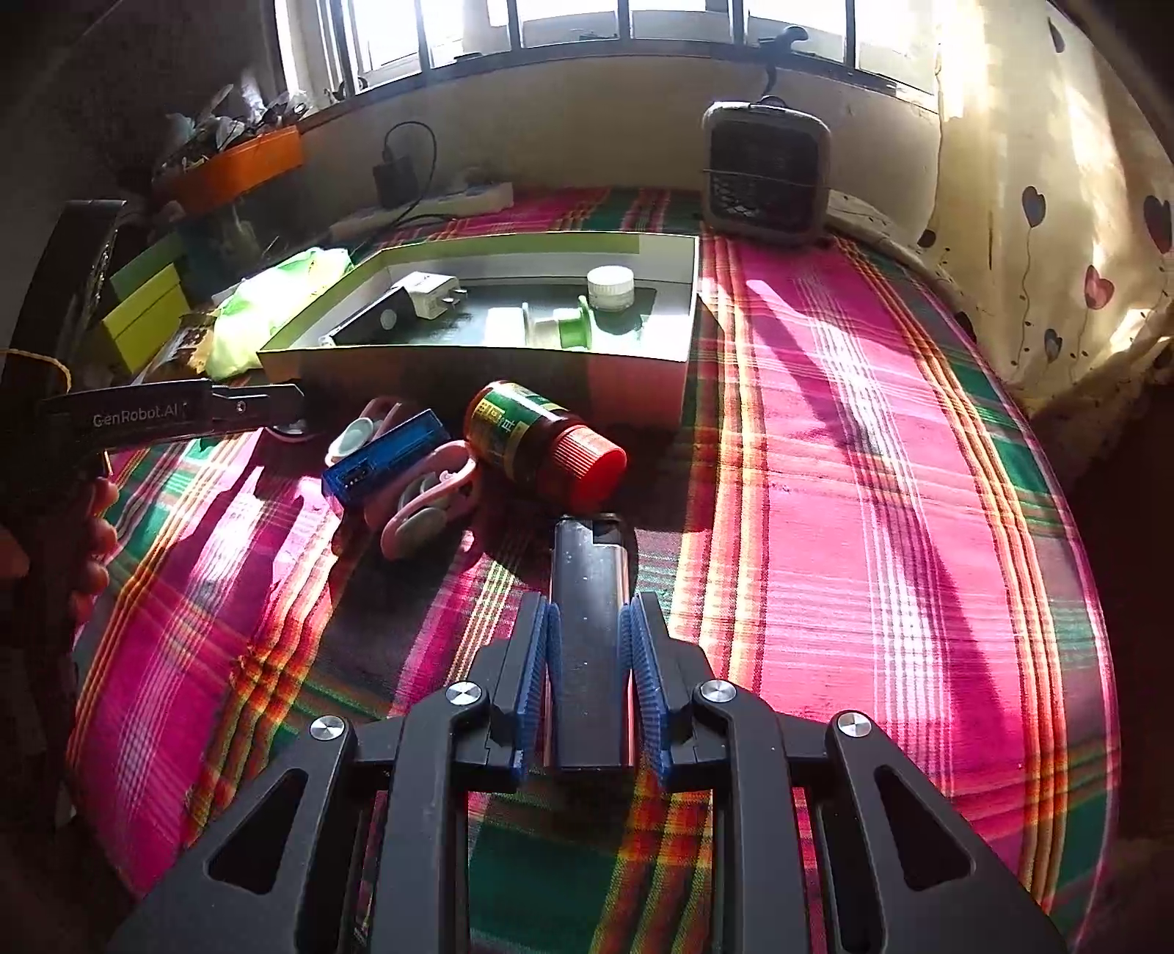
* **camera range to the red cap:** 14cm
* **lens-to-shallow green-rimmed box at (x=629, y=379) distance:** 17cm
